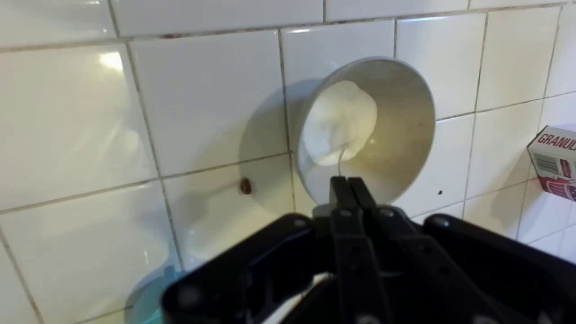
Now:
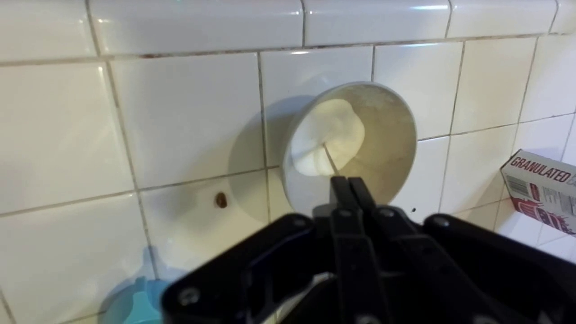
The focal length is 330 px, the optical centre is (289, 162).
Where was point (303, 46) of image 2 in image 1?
[324, 21]
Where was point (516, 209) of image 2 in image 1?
[544, 188]
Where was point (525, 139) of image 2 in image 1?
[552, 114]
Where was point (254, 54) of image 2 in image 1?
[275, 31]
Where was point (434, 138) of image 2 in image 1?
[459, 116]
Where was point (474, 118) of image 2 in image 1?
[498, 94]
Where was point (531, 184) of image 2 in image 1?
[561, 160]
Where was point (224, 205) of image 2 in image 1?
[249, 191]
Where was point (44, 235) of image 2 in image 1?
[69, 227]
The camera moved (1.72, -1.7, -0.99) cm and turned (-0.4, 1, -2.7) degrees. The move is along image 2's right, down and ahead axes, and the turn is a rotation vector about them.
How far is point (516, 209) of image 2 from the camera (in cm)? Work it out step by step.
In image 1: (544, 188)
Lens distortion: small
Without the rotation = (544, 188) rotated by (0.4, -1, 2.7) degrees = (533, 197)
Shift in x = 533 - 516 = 17 px
Pixels from centre = 533 - 289 = 244 px
Depth = (focal length * move right - pixels from centre * move ahead) / shift = (330 * 1.72 - 244 * (-0.99)) / 17 = (567.6 - (-241.56)) / 17 = 809.16 / 17 = 47.6 cm
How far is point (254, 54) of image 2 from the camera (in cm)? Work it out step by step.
In image 1: (275, 31)
Lens distortion: small
Without the rotation = (275, 31) rotated by (0.4, -1, 2.7) degrees = (275, 28)
Shift in y = 28 - 54 = -26 px
Pixels from centre = 28 - 162 = -134 px
Depth = (focal length * move down - pixels from centre * move ahead) / shift = (330 * (-1.7) - (-134) * (-0.99)) / (-26) = (-561 - 132.66) / (-26) = -693.66 / (-26) = 26.7 cm
